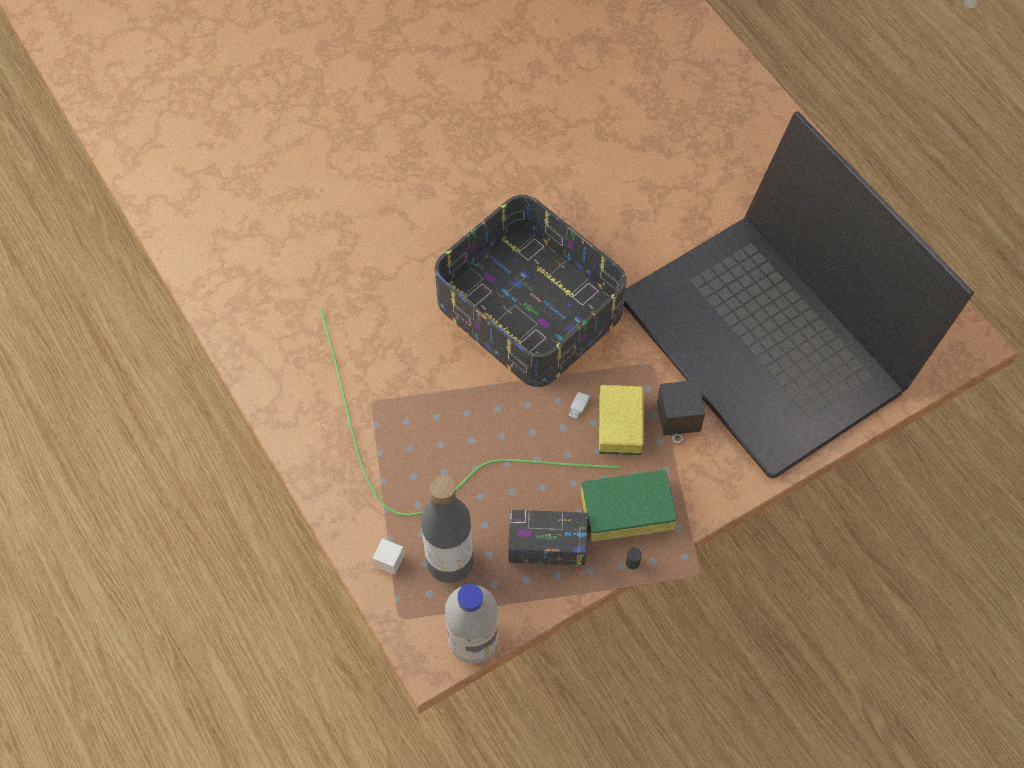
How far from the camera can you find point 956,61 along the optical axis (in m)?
3.22

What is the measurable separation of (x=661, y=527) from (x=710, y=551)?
76.0 cm

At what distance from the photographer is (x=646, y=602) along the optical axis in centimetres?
265.5

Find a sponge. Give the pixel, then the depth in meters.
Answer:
(621, 420), 2.020 meters

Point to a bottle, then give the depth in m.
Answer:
(446,532), 1.815 m

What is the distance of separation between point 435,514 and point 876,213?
0.70 m

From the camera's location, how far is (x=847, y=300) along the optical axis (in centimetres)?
208.6

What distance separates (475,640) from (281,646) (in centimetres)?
88.4

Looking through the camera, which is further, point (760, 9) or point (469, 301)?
point (760, 9)

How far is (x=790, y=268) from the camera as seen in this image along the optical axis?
2.16 metres

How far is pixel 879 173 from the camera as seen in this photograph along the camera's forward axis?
3.09 meters

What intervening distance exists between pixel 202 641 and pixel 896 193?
63.16 inches

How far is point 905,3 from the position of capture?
129.89 inches

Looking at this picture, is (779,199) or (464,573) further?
(779,199)

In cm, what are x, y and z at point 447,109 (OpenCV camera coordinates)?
(-9.7, -41.5, 230.7)

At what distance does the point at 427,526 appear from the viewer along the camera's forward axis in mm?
1822

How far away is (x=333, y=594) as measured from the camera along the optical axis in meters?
2.66

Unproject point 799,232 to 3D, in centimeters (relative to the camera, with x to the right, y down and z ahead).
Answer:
(39.8, -21.0, 211.4)

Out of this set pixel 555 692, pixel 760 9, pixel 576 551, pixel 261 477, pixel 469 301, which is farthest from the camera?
pixel 760 9
